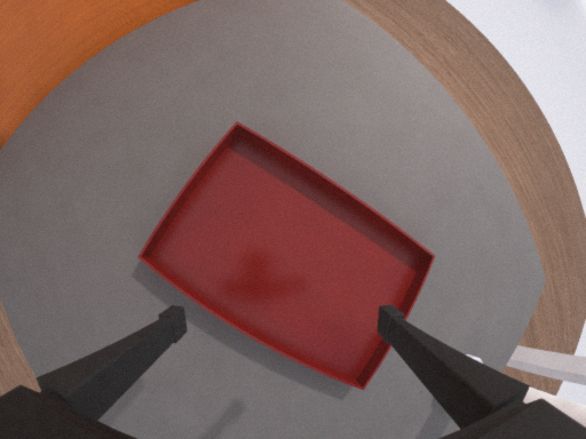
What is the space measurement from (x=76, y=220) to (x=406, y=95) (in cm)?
50.4

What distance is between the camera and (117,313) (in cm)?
20.1

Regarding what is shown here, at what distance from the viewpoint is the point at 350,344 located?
9.10 inches

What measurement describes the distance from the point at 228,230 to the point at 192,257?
47mm

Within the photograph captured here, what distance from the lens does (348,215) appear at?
0.842ft

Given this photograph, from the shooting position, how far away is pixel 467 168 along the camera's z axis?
308 millimetres

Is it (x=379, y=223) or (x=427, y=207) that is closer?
(x=379, y=223)

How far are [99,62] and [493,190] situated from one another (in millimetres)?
730

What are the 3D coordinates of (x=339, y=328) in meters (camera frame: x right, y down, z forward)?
(0.050, 0.117, 0.233)

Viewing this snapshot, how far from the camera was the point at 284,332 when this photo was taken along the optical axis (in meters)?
0.224

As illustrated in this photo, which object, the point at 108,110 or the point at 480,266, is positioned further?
the point at 480,266

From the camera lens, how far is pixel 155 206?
230mm

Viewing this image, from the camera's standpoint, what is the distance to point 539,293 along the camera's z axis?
11.91 inches

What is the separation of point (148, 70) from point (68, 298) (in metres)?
0.335

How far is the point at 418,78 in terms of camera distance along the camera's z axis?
0.329 meters

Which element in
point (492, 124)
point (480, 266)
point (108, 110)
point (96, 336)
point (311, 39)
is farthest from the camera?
point (492, 124)

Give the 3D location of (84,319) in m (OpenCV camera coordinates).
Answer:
(-0.252, 0.121, 0.190)
